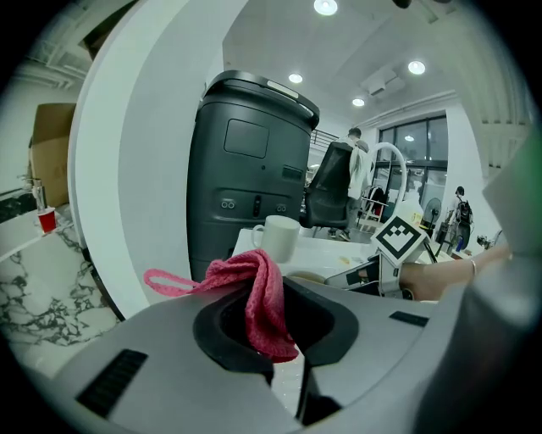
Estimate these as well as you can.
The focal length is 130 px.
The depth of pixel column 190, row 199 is 0.439 m.
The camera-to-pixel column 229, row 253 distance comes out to 0.529 m.
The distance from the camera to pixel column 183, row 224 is 0.384 m.
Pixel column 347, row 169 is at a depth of 0.814 m.
